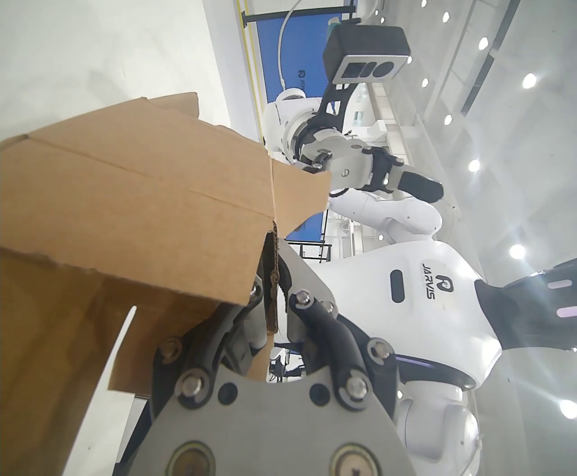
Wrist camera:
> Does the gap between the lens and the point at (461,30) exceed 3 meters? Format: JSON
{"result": true}
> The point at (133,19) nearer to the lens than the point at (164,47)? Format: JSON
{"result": true}
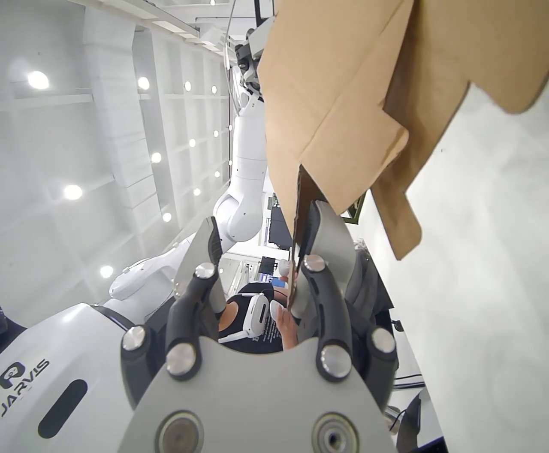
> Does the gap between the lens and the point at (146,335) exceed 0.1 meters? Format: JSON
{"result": false}
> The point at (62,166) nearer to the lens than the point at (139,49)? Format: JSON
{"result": true}
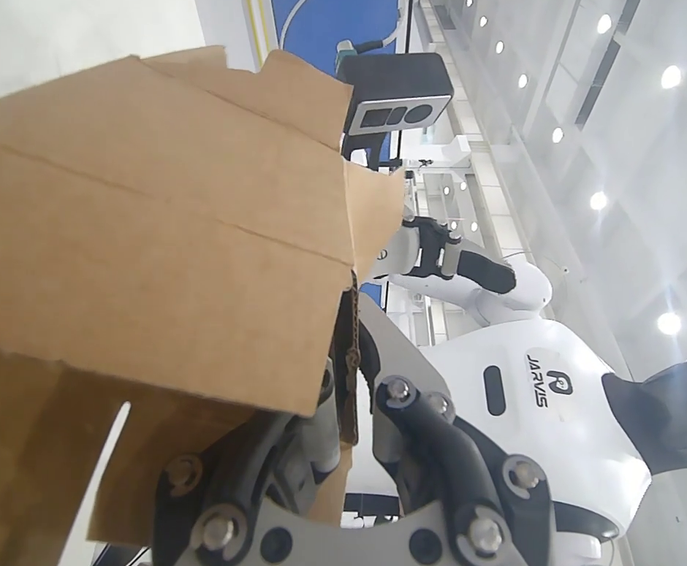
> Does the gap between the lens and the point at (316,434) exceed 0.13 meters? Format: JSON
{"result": false}
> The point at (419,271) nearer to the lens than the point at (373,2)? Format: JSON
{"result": true}
